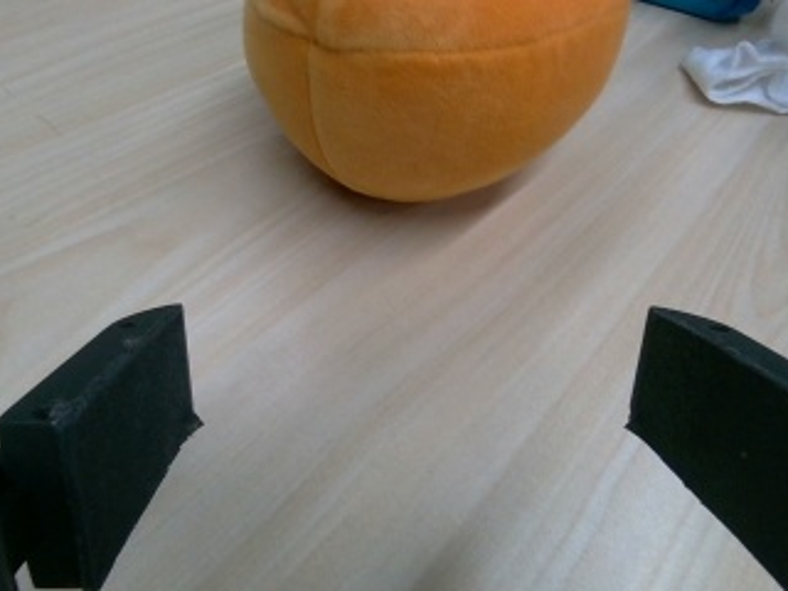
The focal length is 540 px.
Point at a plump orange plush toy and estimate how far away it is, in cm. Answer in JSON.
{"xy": [424, 92], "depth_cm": 14.2}
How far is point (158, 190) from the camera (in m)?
0.205
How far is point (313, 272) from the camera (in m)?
0.188
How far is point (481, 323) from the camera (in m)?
0.182
